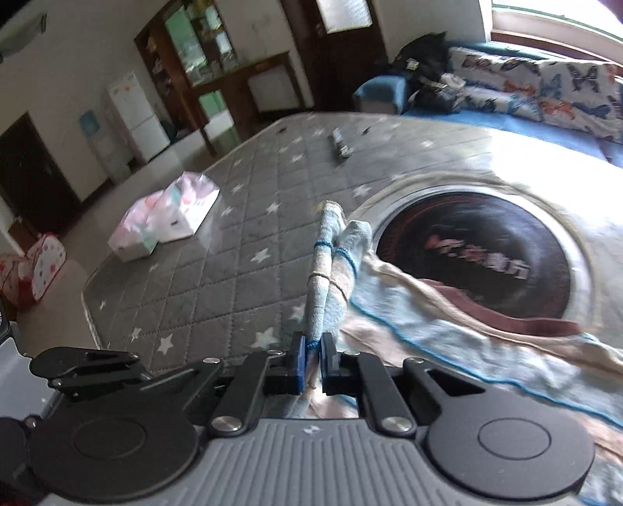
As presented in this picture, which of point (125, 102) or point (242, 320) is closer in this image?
point (242, 320)

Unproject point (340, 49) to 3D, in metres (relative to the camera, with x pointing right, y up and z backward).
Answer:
(0.254, 1.939, -1.998)

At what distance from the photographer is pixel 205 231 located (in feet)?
1.407

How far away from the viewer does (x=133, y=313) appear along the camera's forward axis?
0.351m

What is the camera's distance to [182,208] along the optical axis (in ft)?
1.343

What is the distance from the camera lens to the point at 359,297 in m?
0.251

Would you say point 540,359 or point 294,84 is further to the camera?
point 294,84

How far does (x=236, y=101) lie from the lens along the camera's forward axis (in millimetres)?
2858

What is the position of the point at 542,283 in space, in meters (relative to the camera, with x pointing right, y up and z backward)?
(0.226, -0.015, -0.215)

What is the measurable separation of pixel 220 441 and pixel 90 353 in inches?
6.83

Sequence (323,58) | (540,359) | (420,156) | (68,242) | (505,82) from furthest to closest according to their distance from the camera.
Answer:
(68,242) → (323,58) → (505,82) → (420,156) → (540,359)

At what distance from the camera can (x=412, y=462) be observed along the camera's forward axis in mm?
41

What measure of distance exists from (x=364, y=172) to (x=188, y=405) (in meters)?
0.412

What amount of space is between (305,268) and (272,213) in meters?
0.129

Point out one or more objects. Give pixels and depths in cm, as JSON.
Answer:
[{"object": "striped garment", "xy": [447, 323], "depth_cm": 21.3}, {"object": "quilted desk", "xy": [218, 273], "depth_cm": 35.2}, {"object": "round black plate", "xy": [475, 249], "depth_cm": 26.9}]

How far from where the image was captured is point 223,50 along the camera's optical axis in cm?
259.8

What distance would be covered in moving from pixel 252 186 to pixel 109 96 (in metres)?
4.382

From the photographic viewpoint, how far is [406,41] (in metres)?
1.495
